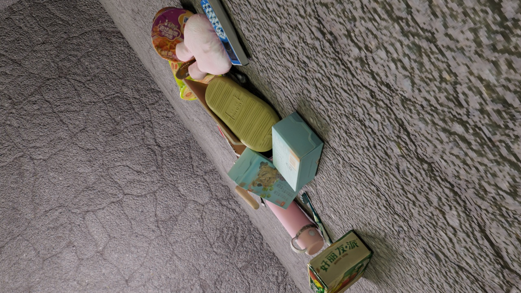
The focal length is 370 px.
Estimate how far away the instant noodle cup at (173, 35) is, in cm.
80.9
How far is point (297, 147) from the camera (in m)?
0.640
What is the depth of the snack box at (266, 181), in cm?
79.8
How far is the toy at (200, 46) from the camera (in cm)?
72.9
